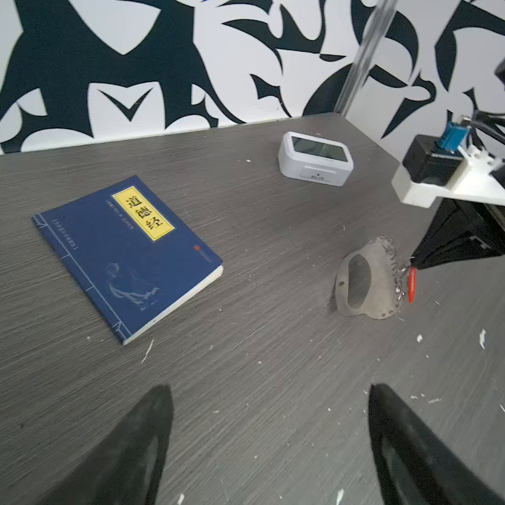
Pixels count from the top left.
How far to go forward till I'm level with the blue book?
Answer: about 0.220 metres
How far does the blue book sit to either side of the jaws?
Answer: left 0.145 metres
